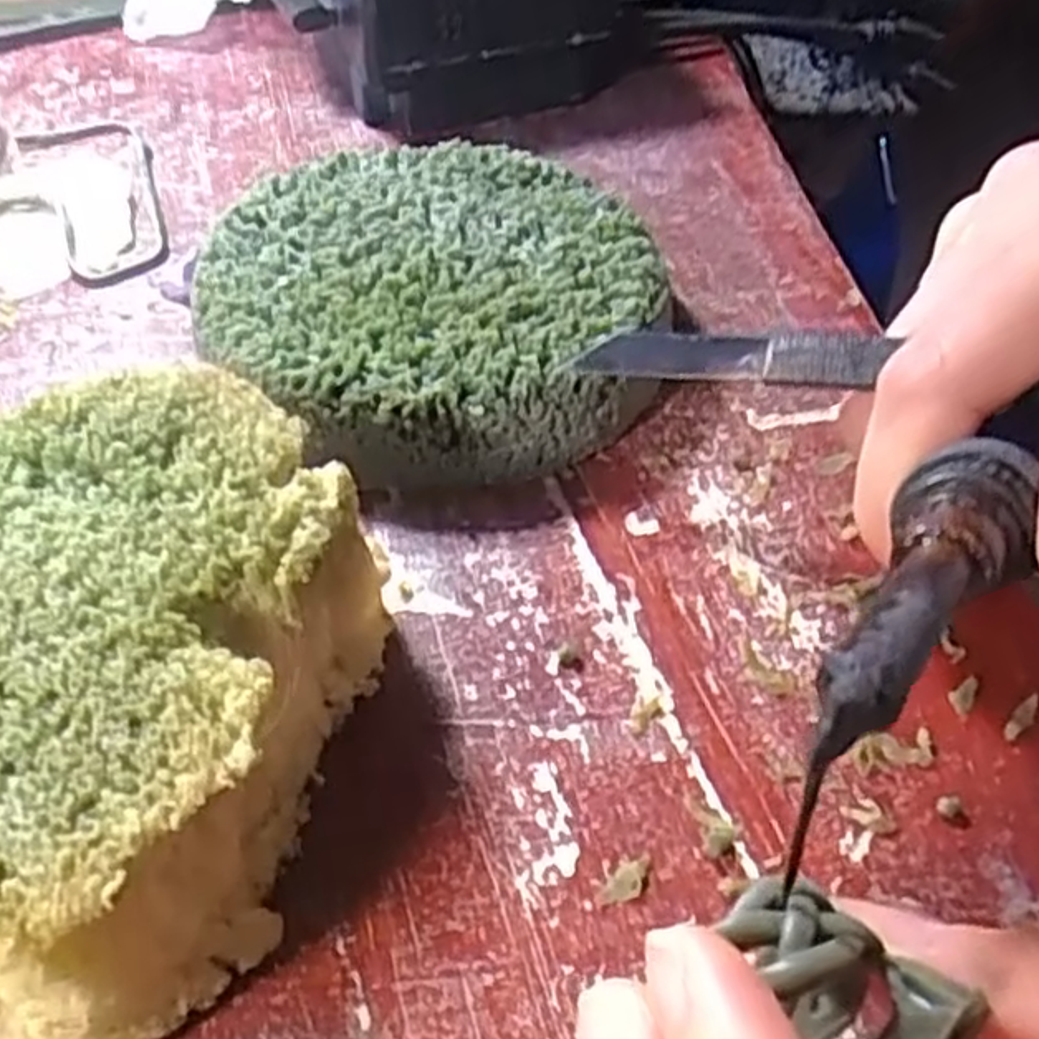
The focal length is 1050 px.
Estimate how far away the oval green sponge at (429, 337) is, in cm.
23.5
